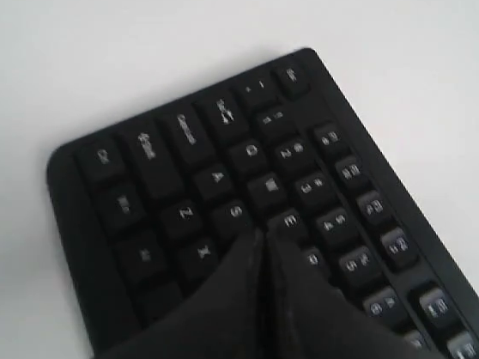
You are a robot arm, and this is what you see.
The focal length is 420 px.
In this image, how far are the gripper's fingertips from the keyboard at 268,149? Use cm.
8.1

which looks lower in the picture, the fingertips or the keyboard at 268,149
the fingertips

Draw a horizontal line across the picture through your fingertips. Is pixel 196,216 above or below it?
above

